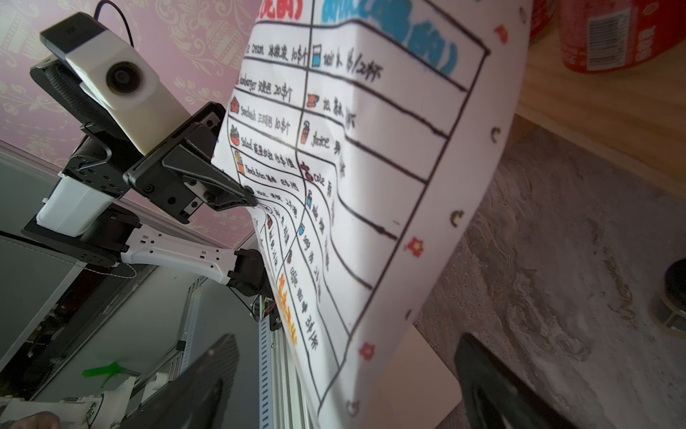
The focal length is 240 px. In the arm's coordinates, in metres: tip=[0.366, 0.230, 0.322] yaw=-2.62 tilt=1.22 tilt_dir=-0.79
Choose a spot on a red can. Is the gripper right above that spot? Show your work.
Red can: at (613, 33)
Spot straight below the gripper: (493, 394)
Offset right in the image ≈ 0.167 m
Offset up in the image ≈ 0.156 m
Image right, in the arm's axes = (cos(yaw), sin(yaw)) = (cos(-2.62), sin(-2.62)) = (-0.867, -0.498)
Image up, in the arm's axes = (-sin(yaw), cos(yaw)) = (0.498, -0.867)
Move = offset right × image right + offset up × image up = 0.167 × (-0.867, -0.498) + 0.156 × (0.498, -0.867) = (-0.067, -0.218) m
Target = tip + move = (0.366, 0.230) + (-0.067, -0.218) = (0.299, 0.012) m
Length of the move = √((-0.067)² + (-0.218)²) = 0.228 m
Lined up (within 0.02 m)? 0.228 ≥ 0.02, so no
